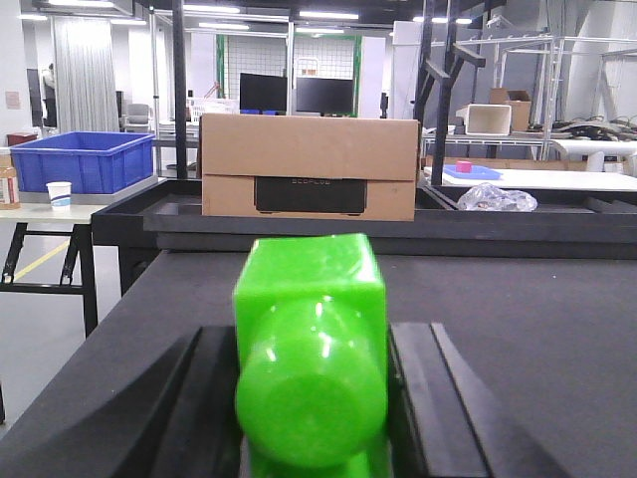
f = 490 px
* **range to the belt at pixel <537, 330>:** 0.730 m
* **dist the paper cup at pixel <61, 193> to the spot at pixel <388, 147>:** 0.986 m
* **the glossy green block at pixel <312, 368> depth value:** 0.081 m
* **distance camera to the blue bin at pixel <80, 160>:** 1.511 m
